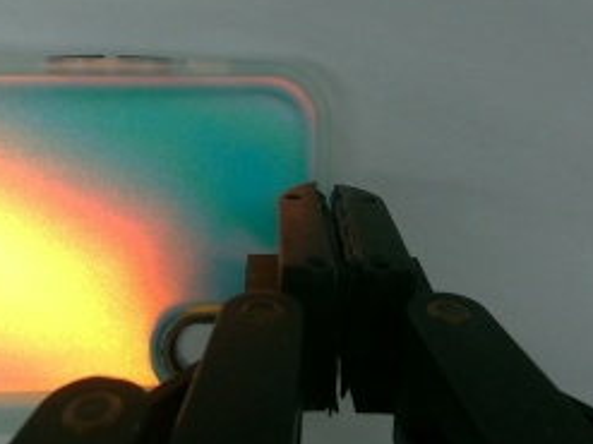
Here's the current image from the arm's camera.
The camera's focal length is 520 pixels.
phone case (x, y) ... (x=15, y=234)
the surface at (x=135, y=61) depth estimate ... 10.4 cm
